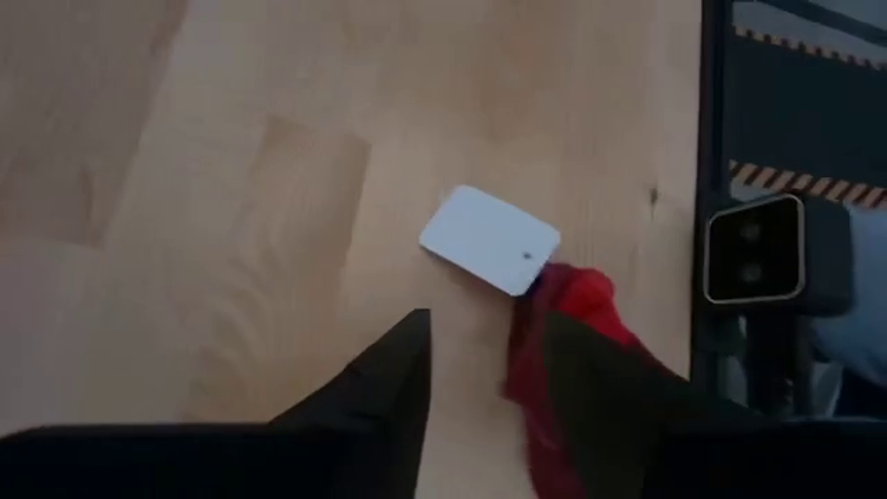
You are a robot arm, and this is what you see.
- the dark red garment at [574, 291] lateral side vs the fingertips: Right.
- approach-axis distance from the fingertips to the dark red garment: 6.0cm.
